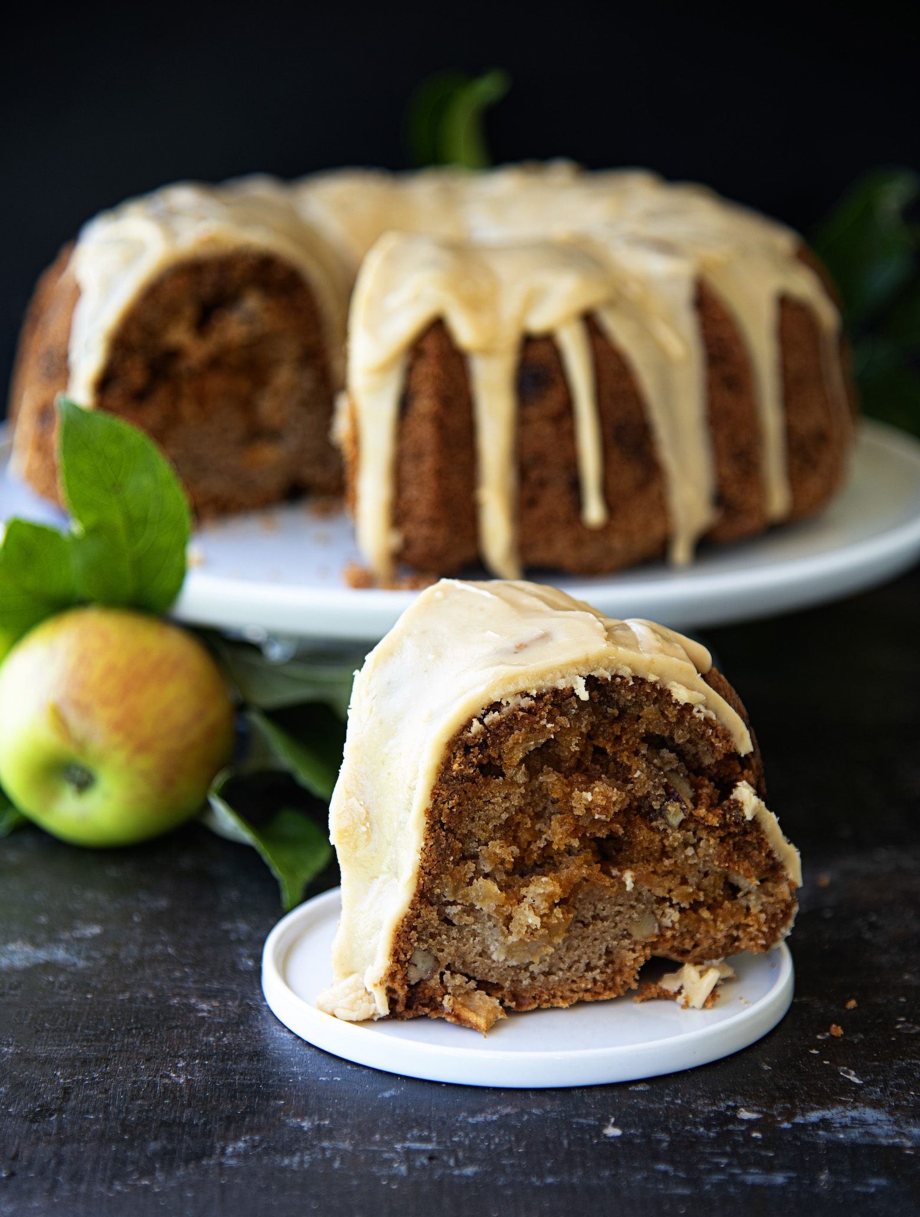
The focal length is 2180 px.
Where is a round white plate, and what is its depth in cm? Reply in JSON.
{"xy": [521, 1035], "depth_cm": 50.4}
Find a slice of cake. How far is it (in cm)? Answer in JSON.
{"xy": [543, 813], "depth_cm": 51.3}
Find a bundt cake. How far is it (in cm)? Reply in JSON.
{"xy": [456, 357], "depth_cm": 62.7}
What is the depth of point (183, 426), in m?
0.70
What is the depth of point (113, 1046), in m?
0.52
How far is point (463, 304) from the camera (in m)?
0.62
